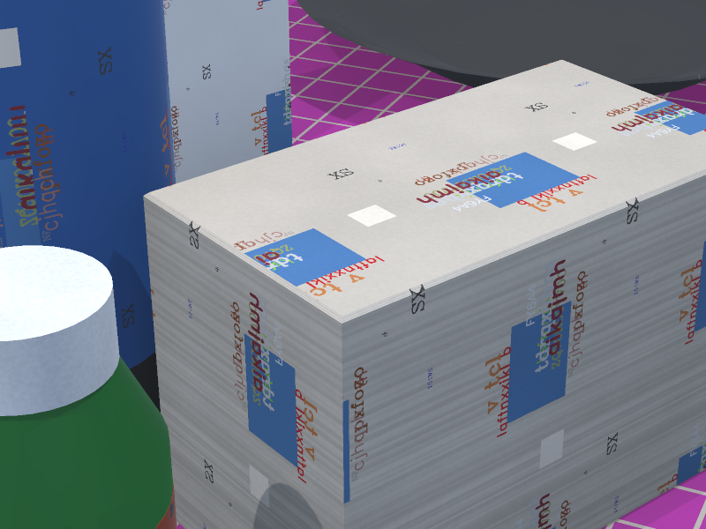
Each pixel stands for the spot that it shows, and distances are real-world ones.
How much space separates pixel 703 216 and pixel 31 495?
15.4cm

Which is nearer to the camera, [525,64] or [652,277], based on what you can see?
[652,277]

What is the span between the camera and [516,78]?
355mm

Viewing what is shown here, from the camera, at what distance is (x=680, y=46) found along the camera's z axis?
23.14 inches

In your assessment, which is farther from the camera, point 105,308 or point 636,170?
point 636,170

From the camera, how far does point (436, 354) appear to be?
0.912 ft

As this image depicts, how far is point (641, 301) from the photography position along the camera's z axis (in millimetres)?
312

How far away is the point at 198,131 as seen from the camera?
48.7 centimetres

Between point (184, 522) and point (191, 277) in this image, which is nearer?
point (191, 277)

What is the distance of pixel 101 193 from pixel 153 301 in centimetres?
2.8

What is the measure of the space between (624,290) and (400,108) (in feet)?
0.82

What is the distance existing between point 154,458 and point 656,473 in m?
0.14

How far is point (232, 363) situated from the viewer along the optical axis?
11.61 inches

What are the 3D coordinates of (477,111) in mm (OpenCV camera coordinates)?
(27, -34, 338)

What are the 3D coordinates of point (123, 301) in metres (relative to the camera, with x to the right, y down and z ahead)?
(-0.047, 0.008, 0.313)

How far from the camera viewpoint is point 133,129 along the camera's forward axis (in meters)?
0.30

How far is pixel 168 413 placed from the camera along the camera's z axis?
0.33m

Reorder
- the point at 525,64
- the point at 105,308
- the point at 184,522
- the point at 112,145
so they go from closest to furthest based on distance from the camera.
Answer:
the point at 105,308, the point at 112,145, the point at 184,522, the point at 525,64

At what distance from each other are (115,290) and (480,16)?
0.34 meters

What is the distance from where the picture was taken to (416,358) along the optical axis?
10.82 inches

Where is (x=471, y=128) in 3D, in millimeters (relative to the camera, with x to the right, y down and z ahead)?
(25, -29, 329)

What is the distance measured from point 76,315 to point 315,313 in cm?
5.0

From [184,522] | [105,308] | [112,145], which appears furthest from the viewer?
[184,522]
